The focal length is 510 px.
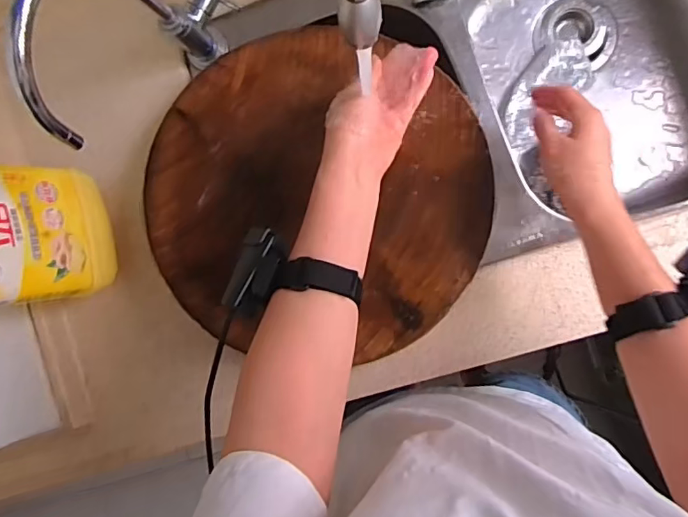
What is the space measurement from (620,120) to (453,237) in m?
0.35

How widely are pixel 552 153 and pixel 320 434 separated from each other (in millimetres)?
294

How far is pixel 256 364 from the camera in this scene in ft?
1.21

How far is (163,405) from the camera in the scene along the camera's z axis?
23.67 inches

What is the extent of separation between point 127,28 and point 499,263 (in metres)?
0.49

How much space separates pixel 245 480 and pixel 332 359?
0.347 feet

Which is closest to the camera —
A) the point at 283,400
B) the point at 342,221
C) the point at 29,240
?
the point at 283,400

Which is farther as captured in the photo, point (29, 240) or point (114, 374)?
point (114, 374)

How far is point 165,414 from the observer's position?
0.60 metres

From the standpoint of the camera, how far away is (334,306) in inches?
15.38

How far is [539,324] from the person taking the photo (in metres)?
0.56

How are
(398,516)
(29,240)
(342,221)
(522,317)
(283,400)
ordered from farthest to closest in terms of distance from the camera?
1. (522,317)
2. (29,240)
3. (342,221)
4. (283,400)
5. (398,516)

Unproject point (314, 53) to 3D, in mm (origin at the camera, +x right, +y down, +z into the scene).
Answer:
(-33, -230, 574)

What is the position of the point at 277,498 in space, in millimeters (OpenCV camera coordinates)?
(-39, 142, 304)

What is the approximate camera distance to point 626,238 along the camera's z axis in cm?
39.2

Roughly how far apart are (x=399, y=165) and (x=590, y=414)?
1.653 ft

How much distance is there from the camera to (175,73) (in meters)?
0.61

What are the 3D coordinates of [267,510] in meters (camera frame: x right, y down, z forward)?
(-0.044, 0.144, 0.294)

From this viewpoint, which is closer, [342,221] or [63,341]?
[342,221]

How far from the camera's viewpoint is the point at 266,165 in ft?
1.83

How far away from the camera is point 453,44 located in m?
0.58

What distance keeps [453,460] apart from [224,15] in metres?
0.54

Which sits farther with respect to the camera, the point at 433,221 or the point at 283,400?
the point at 433,221
